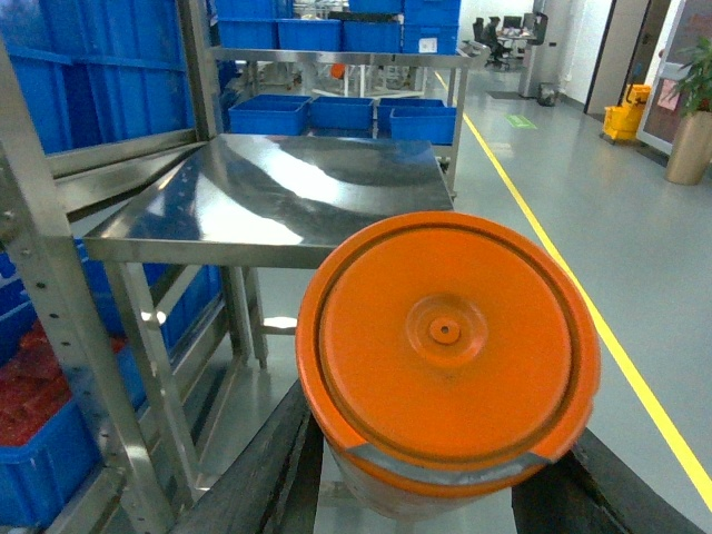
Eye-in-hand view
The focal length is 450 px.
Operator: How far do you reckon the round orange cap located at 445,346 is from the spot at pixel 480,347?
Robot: Approx. 0.5 centimetres
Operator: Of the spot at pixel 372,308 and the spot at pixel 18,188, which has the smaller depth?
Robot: The spot at pixel 372,308
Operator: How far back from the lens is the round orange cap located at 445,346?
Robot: Approx. 6.6 centimetres
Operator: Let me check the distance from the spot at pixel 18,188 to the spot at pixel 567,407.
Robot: Approx. 62.2 centimetres
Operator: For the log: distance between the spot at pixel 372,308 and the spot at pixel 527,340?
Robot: Approx. 2.3 centimetres
